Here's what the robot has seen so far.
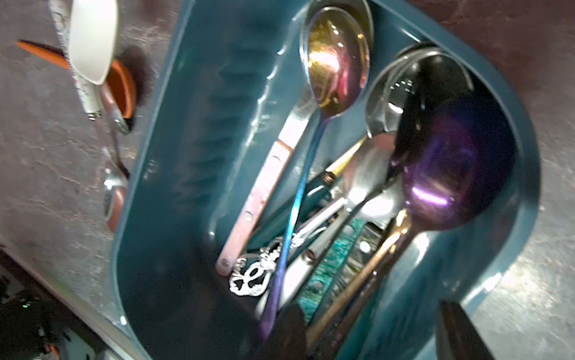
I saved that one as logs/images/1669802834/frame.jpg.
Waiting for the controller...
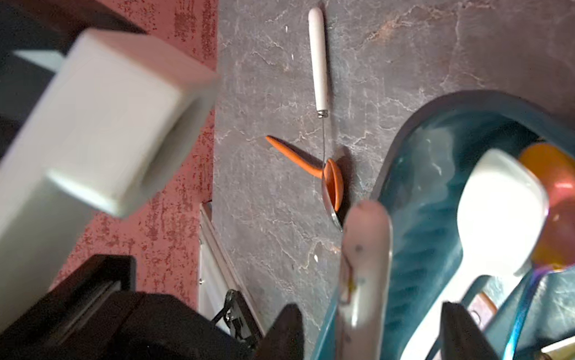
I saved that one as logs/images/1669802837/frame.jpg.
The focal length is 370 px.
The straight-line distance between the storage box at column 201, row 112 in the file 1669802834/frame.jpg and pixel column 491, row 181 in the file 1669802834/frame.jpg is 15 centimetres.
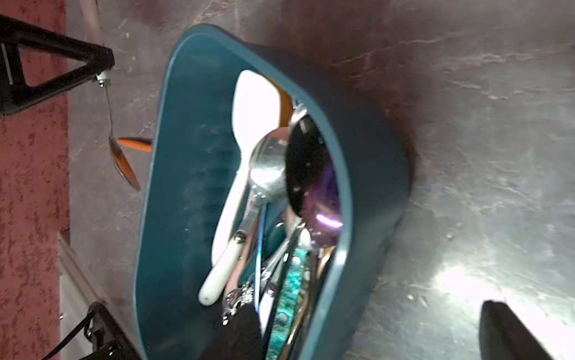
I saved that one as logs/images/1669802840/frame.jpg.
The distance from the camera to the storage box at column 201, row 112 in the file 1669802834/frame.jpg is 22 centimetres.
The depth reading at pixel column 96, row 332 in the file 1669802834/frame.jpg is 46 centimetres.
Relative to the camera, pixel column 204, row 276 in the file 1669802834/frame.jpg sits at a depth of 30 centimetres.
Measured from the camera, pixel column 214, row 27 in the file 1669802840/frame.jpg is 20 centimetres away.
